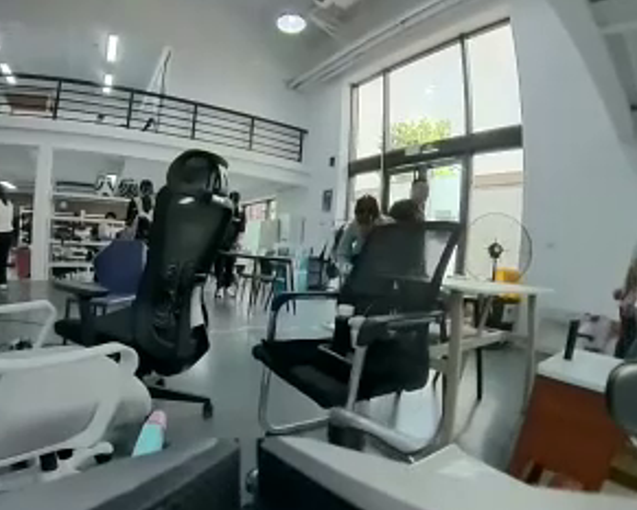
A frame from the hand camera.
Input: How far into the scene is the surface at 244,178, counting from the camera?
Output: 5.94 meters from the camera.
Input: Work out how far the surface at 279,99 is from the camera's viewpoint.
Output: The surface at 279,99 sits about 6.13 meters away.
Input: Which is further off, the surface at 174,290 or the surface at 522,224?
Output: The surface at 522,224 is further.
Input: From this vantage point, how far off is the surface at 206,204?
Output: It's about 1.12 meters away.
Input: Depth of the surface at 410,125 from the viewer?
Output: The surface at 410,125 sits about 5.16 meters away.
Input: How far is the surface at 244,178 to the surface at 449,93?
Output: 3.68 meters
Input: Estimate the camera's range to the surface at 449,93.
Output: I'd estimate 4.61 meters.
